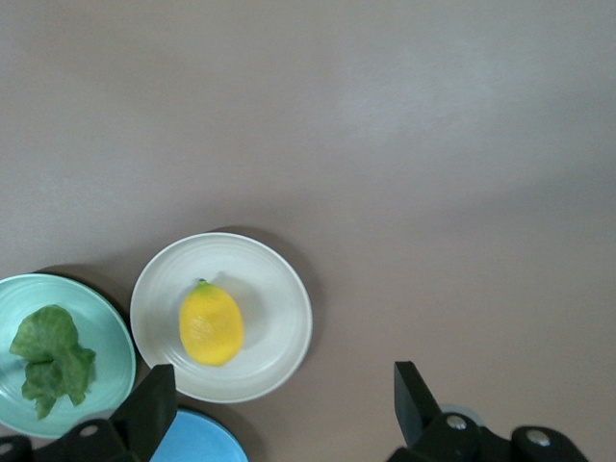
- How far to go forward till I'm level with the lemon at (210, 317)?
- 20.6 cm
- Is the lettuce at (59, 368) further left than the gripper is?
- yep
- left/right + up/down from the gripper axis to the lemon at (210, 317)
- 8.8 cm to the left, 4.9 cm down
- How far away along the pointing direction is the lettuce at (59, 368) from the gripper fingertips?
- 22.6 cm
